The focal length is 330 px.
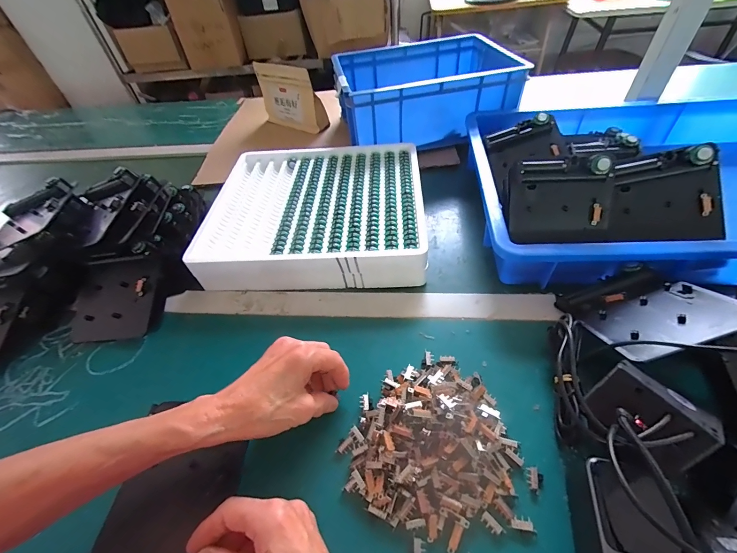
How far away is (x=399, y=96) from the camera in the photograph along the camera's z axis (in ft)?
1.904

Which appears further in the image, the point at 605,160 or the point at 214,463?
the point at 605,160

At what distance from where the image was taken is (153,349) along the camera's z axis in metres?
0.415

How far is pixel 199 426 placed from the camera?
0.244 metres

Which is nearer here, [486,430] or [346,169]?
[486,430]

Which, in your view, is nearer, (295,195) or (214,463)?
(214,463)

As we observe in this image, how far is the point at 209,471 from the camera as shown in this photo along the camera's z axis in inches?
12.47

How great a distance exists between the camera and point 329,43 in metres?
1.572

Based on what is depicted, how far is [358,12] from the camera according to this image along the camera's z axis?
5.004ft

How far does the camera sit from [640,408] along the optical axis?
0.246 meters

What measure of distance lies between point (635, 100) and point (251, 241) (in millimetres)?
737

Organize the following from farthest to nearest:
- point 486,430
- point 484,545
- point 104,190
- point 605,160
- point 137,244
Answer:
point 104,190
point 137,244
point 605,160
point 486,430
point 484,545

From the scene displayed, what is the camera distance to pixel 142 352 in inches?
16.17

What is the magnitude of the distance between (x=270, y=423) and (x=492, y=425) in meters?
0.199

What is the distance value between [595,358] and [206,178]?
2.501 feet

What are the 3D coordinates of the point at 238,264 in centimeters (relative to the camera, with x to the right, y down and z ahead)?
(-17.4, -1.5, 43.9)

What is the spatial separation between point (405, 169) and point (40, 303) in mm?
562

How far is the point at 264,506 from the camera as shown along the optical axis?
22.8 centimetres

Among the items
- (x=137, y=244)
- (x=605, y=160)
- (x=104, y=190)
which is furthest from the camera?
(x=104, y=190)

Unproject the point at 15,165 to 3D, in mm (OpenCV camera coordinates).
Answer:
(-935, -294, 872)

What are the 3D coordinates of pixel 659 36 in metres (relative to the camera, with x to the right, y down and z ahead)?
(0.486, -0.400, 0.550)

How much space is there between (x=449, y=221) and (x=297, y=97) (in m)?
0.483

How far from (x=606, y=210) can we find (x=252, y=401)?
0.429 metres
